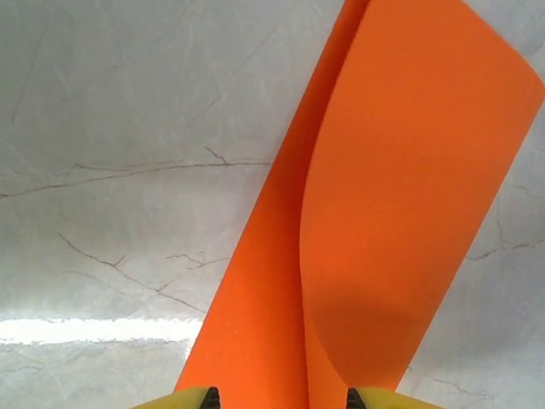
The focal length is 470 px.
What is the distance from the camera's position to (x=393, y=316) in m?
0.18

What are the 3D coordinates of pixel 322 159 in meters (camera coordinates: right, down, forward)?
(0.015, -0.013, 0.143)

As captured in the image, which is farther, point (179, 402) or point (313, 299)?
point (313, 299)

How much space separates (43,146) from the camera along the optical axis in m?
0.11

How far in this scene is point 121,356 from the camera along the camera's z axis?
0.13 m

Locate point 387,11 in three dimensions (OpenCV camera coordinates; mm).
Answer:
(34, -56, 139)

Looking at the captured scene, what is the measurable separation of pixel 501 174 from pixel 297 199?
0.309 feet

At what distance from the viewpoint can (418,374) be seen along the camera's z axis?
7.75 inches

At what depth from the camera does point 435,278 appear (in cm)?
18.3

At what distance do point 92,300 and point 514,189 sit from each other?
0.17 m

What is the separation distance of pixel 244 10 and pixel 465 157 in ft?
0.32

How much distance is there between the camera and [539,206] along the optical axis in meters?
0.20

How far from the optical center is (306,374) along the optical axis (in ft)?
0.54

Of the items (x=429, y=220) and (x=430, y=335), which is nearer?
(x=429, y=220)

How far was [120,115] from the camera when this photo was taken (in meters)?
0.11

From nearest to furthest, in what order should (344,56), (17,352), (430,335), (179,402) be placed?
(179,402), (17,352), (344,56), (430,335)

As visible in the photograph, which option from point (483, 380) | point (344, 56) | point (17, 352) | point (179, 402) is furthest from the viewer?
point (483, 380)

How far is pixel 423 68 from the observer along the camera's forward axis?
15.1 cm

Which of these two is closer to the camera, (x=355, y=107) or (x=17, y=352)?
(x=17, y=352)

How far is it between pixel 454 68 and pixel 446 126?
0.74 inches

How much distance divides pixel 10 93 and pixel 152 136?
31mm

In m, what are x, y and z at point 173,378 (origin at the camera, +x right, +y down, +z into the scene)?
(-0.030, 0.053, 0.139)

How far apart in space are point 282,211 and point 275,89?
0.116 feet
